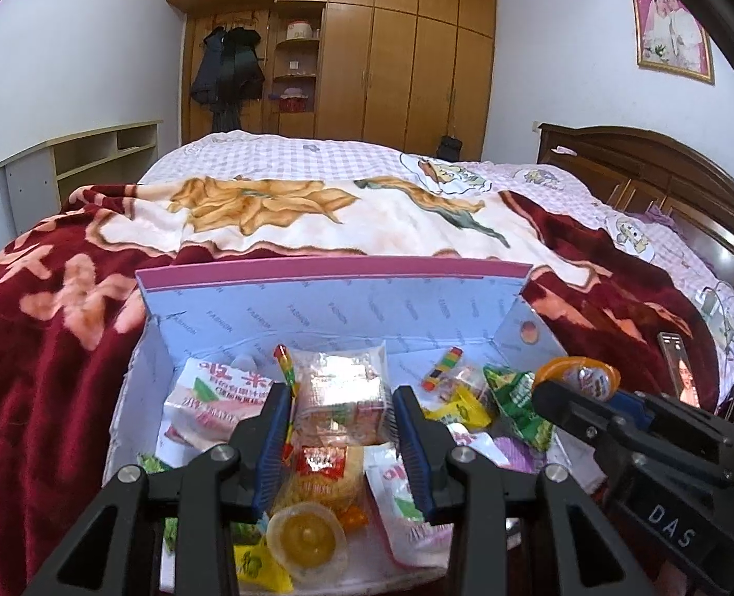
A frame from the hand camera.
> Find an open lilac box and give the pixel.
(332, 309)
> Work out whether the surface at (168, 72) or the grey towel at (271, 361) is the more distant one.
Grey towel not visible.
> How far is the bed at (300, 156) from where the picture was taken? In inches, please.
33.6 in.
